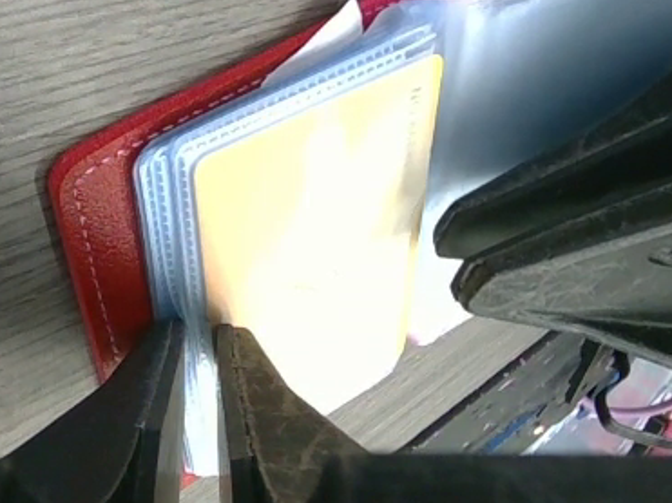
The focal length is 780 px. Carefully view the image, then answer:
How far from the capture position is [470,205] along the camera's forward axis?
170 mm

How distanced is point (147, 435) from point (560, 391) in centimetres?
40.8

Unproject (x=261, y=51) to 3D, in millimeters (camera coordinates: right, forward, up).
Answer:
(-13, 133, 34)

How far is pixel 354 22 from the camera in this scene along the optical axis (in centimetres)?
14.0

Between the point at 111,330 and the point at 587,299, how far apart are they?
9.6 cm

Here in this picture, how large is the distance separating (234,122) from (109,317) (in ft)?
0.133

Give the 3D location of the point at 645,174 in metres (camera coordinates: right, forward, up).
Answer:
(0.061, 0.167, 0.016)

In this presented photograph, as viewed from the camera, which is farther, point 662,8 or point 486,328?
point 486,328

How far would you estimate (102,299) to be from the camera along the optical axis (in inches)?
5.09

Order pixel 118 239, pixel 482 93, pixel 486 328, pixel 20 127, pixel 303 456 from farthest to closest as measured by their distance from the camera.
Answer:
pixel 486 328, pixel 482 93, pixel 118 239, pixel 20 127, pixel 303 456

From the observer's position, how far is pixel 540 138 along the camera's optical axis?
7.40 inches

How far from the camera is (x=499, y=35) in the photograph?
6.41 inches

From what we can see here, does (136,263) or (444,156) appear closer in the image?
(136,263)

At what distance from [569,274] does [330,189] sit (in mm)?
49

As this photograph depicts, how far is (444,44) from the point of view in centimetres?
15.7

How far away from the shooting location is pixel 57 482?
7.1 cm

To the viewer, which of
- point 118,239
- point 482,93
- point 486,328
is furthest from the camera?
point 486,328

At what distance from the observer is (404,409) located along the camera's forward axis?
0.965 ft

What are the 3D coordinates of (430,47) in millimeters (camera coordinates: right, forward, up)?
(17, 150, 38)

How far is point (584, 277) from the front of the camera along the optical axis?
162mm

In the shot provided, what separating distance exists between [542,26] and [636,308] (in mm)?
62
